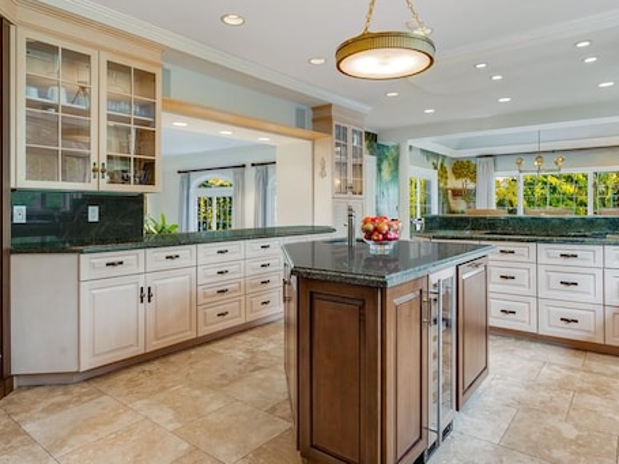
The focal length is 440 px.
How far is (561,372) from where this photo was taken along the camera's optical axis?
3148mm

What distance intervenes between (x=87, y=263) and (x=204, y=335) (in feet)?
4.04

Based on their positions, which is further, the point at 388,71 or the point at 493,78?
the point at 493,78

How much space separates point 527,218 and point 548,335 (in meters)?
1.31

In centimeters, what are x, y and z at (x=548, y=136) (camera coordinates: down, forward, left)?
(-198, 916, -499)

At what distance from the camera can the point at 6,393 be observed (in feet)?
9.07

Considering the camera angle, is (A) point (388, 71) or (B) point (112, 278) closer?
(A) point (388, 71)

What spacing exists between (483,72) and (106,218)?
3.76 metres

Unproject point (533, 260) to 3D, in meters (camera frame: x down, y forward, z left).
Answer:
(0.25, 3.82, -1.96)

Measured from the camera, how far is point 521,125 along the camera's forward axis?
6422 mm

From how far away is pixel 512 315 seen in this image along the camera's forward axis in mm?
3965

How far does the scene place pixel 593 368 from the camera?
324cm

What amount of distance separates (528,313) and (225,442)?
293 centimetres

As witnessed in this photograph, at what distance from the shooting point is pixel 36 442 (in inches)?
85.8

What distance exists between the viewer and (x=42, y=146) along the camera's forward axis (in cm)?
303

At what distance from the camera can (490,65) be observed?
13.7ft

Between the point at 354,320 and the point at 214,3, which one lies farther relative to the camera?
the point at 214,3

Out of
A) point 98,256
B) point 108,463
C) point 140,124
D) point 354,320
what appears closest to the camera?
point 354,320

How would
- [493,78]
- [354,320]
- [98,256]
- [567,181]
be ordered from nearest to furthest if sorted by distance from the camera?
[354,320], [98,256], [493,78], [567,181]

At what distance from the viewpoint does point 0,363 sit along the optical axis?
9.00 ft

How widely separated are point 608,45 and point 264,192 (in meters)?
5.93

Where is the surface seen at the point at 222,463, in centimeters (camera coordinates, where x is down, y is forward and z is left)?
(107, 200, 40)

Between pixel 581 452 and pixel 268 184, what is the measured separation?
7.01m
